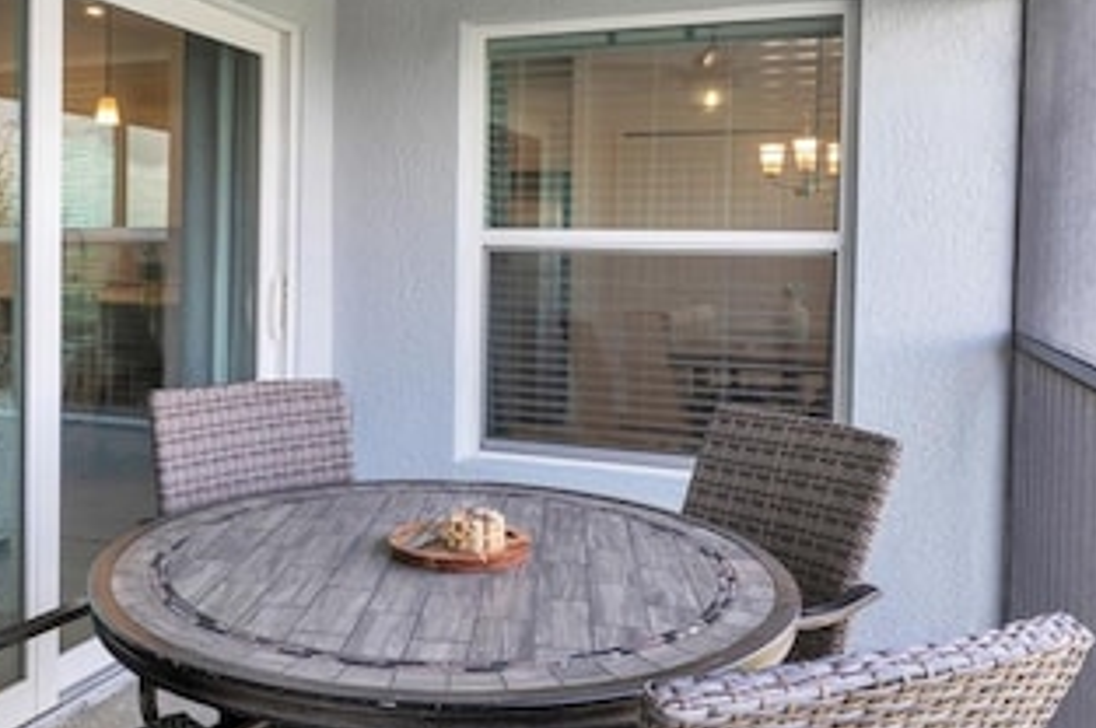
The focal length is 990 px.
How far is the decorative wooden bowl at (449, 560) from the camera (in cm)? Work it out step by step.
Endpoints: (386, 544), (528, 554)
Real size ≈ 25.0 cm
Size in the image = √((528 − 386)² + (554 − 544)²) = 142 px
Depth = focal length × real size / size in the image = 990 × 25.0 / 142 = 174.3 cm
